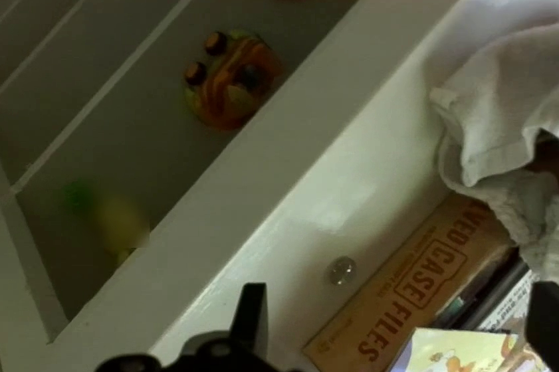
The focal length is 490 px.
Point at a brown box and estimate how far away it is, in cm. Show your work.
Location: (460, 240)
Edges: (380, 267), (433, 319)
Apparent span = sqrt((433 - 380)^2 + (319 - 267)^2) = 74 px
True span ≈ 5.1 cm
Depth = focal length * true span / apparent span = 490 * 5.1 / 74 = 33.8 cm
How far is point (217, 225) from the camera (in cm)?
27.4
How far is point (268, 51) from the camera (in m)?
0.59
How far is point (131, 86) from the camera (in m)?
0.57
